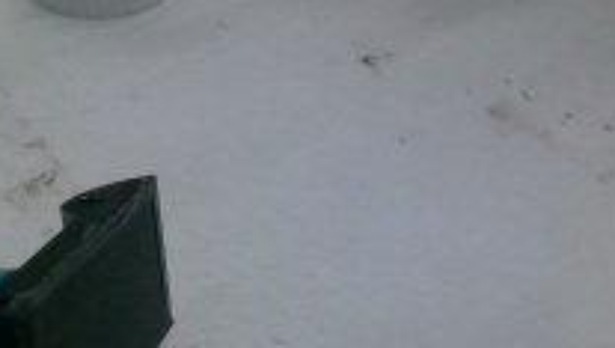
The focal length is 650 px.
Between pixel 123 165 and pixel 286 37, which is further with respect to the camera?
pixel 286 37

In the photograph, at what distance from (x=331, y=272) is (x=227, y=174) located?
1.82 inches

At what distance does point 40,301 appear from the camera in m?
0.070

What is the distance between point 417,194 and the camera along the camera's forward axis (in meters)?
0.190

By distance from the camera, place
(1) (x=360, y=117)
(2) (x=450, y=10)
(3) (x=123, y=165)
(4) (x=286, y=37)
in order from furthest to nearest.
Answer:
(2) (x=450, y=10) → (4) (x=286, y=37) → (1) (x=360, y=117) → (3) (x=123, y=165)

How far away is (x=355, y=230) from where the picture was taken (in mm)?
180

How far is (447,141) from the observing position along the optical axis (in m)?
0.209

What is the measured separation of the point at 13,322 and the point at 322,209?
0.401ft

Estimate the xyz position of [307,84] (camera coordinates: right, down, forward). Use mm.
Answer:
(1, -31, 227)

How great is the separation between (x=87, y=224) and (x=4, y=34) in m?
0.177

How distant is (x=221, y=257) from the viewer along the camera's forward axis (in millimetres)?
171

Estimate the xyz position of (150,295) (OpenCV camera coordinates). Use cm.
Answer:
(-2.4, 1.9, 9.9)

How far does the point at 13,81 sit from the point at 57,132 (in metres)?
0.031

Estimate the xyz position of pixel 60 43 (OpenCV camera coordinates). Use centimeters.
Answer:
(-8.6, -4.6, 23.6)

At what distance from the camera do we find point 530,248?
6.98 inches

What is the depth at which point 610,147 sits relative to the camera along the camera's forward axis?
0.210m

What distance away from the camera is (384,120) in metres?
0.215

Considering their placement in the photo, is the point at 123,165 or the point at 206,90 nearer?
the point at 123,165

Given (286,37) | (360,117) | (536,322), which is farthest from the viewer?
(286,37)

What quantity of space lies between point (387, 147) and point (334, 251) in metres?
0.047

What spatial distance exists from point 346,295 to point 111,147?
86 millimetres

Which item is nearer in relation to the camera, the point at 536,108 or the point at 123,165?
the point at 123,165

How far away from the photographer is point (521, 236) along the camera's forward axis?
0.592 feet
